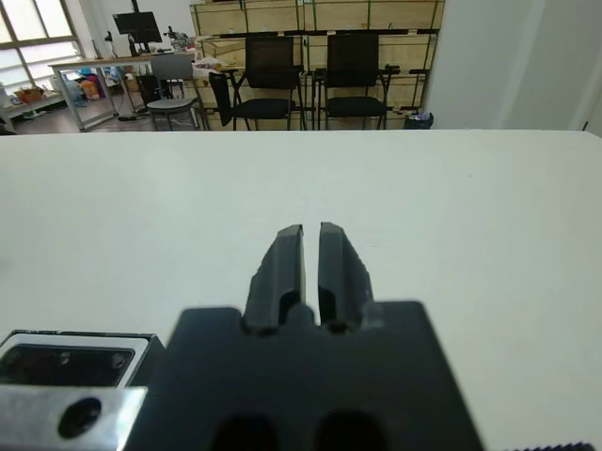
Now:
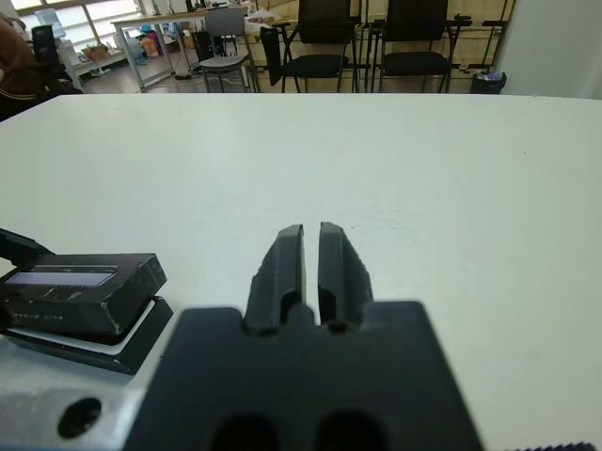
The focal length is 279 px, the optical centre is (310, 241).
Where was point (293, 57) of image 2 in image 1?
[243, 100]
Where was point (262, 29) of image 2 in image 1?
[211, 74]
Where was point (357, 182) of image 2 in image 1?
[332, 208]
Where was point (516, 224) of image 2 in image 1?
[476, 235]
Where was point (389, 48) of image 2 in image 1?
[331, 93]
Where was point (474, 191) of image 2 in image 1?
[435, 210]
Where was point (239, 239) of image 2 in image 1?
[224, 269]
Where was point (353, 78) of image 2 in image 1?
[300, 119]
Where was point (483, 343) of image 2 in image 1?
[476, 340]
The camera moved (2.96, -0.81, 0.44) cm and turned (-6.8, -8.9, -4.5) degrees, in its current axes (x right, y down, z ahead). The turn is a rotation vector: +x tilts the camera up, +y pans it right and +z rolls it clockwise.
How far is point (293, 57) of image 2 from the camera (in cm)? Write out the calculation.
Match in image 1: (243, 100)
Lens distortion: small
With the camera's turn undone = (243, 100) rotated by (6.8, 8.9, 4.5) degrees = (297, 56)
Parallax in x = 297 − 293 = 4 px, too small to triangulate
Depth by eye ≈ 241.6 cm
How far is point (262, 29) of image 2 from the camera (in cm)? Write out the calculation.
Match in image 1: (211, 74)
Lens distortion: small
With the camera's turn undone = (211, 74) rotated by (6.8, 8.9, 4.5) degrees = (267, 27)
Parallax in x = 267 − 262 = 5 px, too small to triangulate
Depth by eye ≈ 209.3 cm
